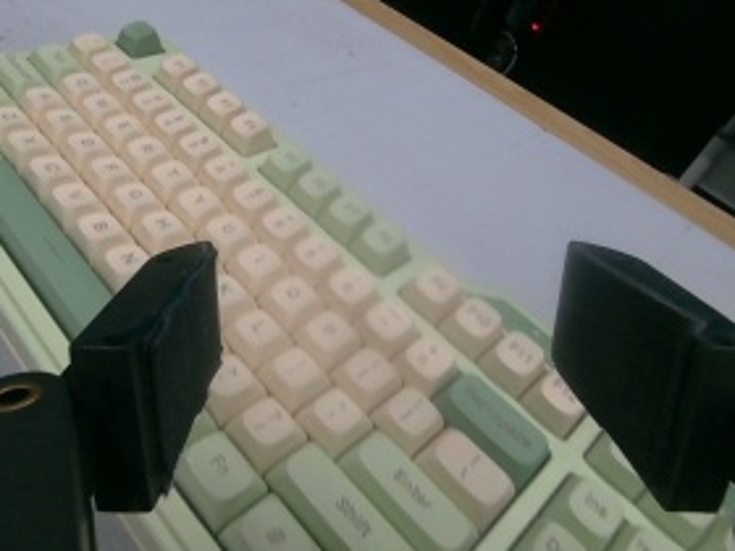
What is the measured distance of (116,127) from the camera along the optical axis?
0.780 ft

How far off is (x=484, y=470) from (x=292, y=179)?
13.7 centimetres

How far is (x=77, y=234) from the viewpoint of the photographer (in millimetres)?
194

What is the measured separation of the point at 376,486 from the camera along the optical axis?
0.158 m

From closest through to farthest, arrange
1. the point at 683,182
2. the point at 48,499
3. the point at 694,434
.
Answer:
the point at 48,499 < the point at 694,434 < the point at 683,182

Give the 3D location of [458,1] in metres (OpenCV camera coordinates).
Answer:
(0.276, -0.840, 1.739)

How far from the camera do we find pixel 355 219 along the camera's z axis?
0.741 feet

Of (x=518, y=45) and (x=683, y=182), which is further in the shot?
(x=518, y=45)

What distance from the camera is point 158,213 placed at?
20.8 cm

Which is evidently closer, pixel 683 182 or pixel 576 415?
pixel 576 415

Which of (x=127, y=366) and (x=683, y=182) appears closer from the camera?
(x=127, y=366)

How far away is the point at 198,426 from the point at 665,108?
67.48 inches

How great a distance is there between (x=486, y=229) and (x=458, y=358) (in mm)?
133

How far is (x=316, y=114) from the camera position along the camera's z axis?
14.01 inches

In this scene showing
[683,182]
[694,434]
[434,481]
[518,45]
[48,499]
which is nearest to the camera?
[48,499]

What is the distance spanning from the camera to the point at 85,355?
6.6cm

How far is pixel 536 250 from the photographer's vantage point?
317 mm

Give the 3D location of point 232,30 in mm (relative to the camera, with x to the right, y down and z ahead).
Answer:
(-99, -179, 407)

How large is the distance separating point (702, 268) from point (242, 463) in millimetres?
313

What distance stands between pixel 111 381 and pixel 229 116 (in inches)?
8.32

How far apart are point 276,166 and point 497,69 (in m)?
1.848

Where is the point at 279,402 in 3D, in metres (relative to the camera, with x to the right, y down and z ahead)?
(-0.027, 0.039, 0.173)

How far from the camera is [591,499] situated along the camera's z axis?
0.169 meters
